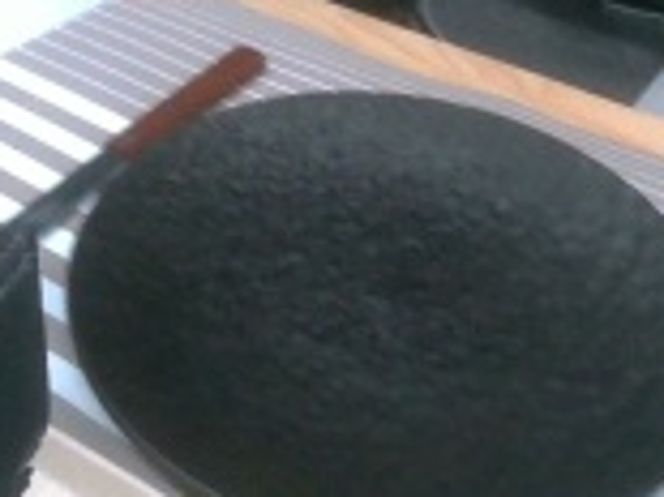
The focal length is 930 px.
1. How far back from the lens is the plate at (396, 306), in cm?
31.0
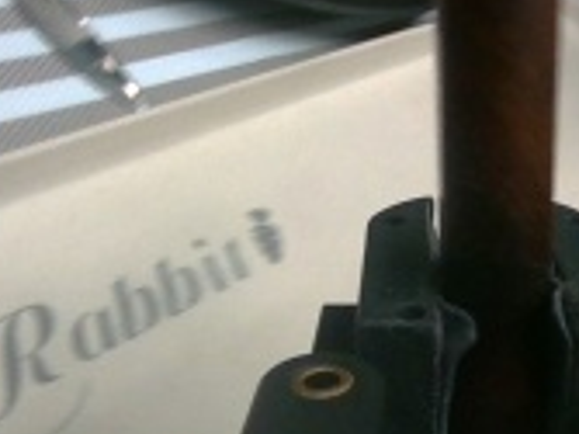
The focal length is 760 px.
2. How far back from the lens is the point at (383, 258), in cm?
9.2
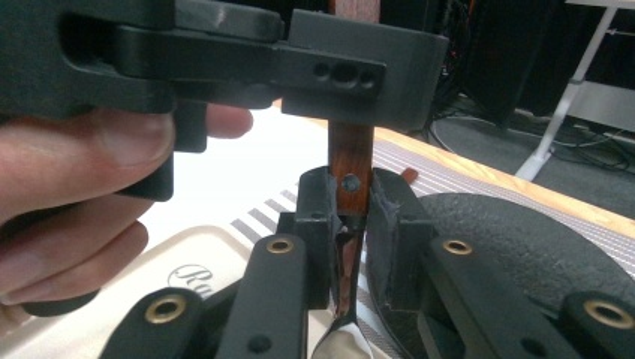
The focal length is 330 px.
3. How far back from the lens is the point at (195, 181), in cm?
39.7
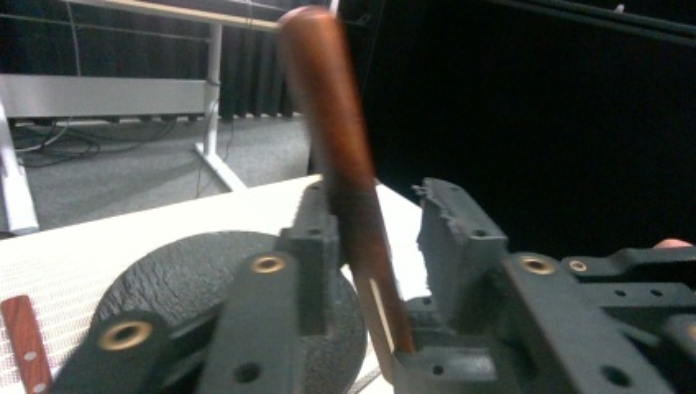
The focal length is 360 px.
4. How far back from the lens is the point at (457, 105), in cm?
104.2
